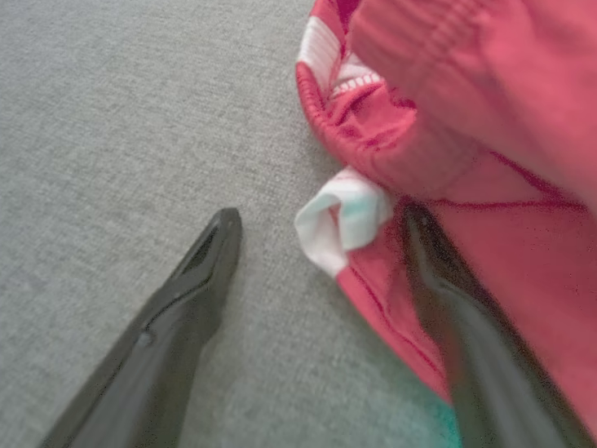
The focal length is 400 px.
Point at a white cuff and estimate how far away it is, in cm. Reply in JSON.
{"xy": [343, 215], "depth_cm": 8.8}
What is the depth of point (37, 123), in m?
0.134
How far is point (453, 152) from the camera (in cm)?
7.5
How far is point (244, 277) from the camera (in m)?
0.097
